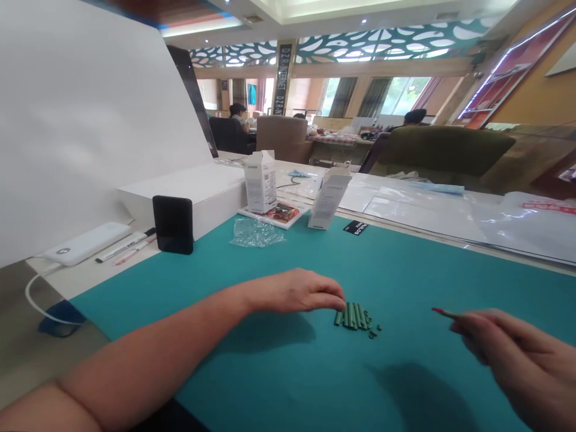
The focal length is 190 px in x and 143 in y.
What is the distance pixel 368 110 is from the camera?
608.0cm

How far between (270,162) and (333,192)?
20.2 cm

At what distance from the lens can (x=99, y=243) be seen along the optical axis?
374 mm

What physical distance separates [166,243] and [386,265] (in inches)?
19.87

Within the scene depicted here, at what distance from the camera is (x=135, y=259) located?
1.202 feet

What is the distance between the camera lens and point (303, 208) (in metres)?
0.653

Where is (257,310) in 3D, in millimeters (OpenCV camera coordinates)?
(-35, 140, 206)

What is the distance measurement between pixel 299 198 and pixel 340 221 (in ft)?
0.635

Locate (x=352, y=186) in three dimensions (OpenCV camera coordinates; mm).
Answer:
(301, -191, 953)

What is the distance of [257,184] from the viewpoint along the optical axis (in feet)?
1.652

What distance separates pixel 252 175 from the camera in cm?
49.5

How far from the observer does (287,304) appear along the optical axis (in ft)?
0.690

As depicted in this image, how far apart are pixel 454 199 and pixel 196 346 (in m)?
1.153

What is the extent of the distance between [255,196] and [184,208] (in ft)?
0.704

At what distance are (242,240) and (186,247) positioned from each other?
0.127 meters

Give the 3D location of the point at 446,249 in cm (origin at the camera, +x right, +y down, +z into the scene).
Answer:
(39.4, 11.2, 53.2)

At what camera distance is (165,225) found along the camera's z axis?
14.49 inches

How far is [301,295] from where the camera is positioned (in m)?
0.218
